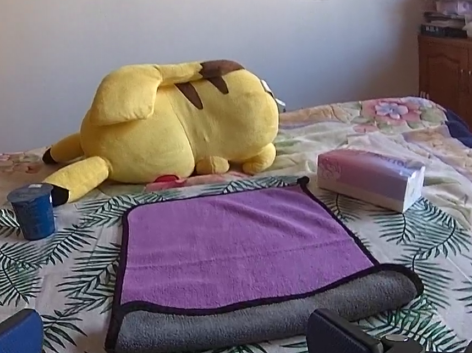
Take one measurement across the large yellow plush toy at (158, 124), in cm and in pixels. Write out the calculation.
Actual span ≈ 20.9 cm
Opposite edges: (149, 64), (166, 175)
Apparent span = √((166 − 149)² + (175 − 64)²) = 112 px
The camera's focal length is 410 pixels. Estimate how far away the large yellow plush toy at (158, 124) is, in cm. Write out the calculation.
Depth = focal length × actual span ÷ apparent span = 410 × 20.9 ÷ 112 = 76.5 cm
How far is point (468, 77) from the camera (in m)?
1.314
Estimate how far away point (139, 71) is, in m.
0.713
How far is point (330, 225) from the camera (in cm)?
49.2
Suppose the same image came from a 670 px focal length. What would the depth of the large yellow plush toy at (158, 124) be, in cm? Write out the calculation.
Depth = focal length × actual span ÷ apparent span = 670 × 20.9 ÷ 112 = 125.0 cm
